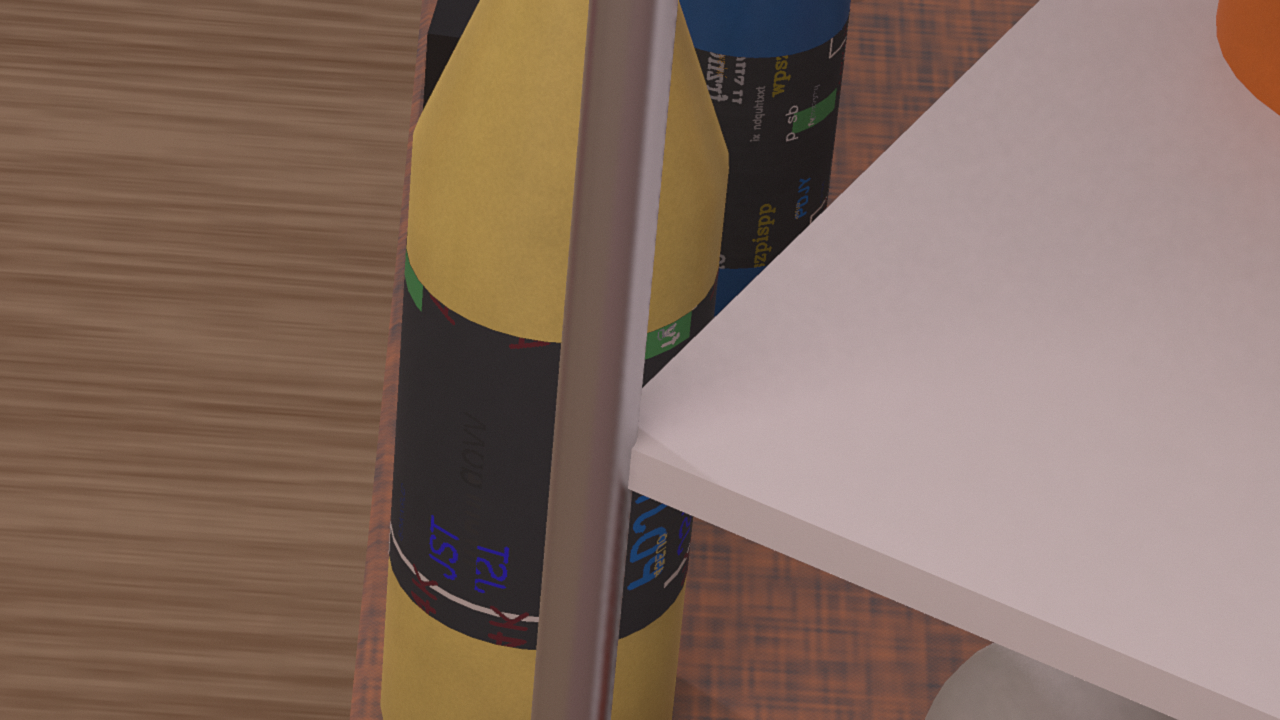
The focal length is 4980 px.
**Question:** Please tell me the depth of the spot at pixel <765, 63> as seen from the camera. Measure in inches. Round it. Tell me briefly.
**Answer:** Looks like 43 in.

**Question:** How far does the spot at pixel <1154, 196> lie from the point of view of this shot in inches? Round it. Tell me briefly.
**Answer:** About 34 in.

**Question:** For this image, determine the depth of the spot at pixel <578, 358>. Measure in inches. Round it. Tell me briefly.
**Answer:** The spot at pixel <578, 358> sits about 31 in away.

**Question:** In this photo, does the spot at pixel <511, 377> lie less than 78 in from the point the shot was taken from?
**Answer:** yep

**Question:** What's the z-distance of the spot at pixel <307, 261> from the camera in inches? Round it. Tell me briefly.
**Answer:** Estimated at 90 in.

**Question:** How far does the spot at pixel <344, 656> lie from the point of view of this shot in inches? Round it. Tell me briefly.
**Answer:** About 81 in from the camera.

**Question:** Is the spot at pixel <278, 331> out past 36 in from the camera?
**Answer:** yep

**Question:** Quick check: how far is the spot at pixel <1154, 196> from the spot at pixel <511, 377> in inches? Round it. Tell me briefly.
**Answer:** My estimate is 5 in.

